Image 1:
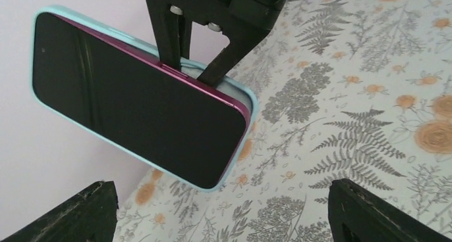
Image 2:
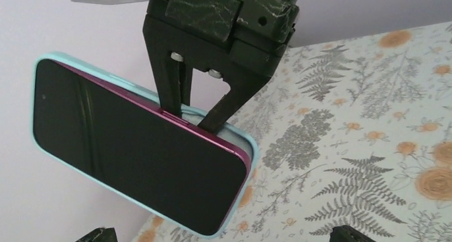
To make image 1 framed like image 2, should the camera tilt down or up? up
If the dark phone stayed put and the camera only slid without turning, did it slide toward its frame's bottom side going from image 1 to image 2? no
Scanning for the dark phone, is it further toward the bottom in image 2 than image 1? yes
